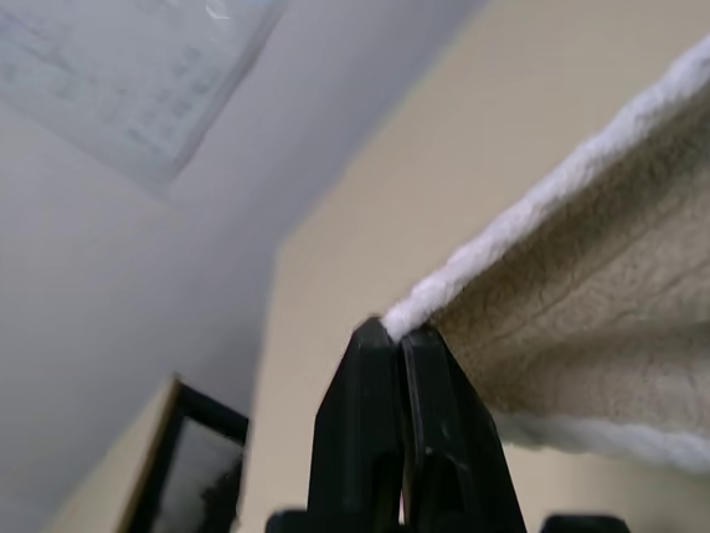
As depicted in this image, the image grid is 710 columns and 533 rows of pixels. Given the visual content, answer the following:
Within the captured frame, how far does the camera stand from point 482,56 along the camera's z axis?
2.219 ft

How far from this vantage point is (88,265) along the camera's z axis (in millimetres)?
1242

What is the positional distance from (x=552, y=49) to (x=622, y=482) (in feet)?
1.470

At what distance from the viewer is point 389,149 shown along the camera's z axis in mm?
786

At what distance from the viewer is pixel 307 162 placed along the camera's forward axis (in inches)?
46.57

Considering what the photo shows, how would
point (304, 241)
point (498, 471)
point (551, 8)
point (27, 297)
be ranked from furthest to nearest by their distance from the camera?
point (27, 297)
point (304, 241)
point (551, 8)
point (498, 471)

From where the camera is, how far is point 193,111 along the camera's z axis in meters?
1.103

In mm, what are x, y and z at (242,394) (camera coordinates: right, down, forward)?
(-356, 406, 1531)

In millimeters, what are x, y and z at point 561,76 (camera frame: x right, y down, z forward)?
(193, -177, 462)

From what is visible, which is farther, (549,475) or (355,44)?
(355,44)

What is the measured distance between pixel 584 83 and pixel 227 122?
869 mm

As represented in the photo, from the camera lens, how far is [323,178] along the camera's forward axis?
3.959ft

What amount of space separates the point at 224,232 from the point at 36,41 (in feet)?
1.829

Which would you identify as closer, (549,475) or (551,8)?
(549,475)

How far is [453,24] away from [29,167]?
1.014 meters

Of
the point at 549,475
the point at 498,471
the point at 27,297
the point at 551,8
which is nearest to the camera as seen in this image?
the point at 498,471

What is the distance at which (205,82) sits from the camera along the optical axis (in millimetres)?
1076

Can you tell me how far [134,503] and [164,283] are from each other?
1.917 feet

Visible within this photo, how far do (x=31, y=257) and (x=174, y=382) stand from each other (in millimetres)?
486

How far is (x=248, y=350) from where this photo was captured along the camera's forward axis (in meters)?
1.445

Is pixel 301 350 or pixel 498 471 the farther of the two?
pixel 301 350

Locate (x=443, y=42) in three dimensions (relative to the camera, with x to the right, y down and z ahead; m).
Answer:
(0.194, -0.490, 1.085)

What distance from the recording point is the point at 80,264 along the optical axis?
1237mm
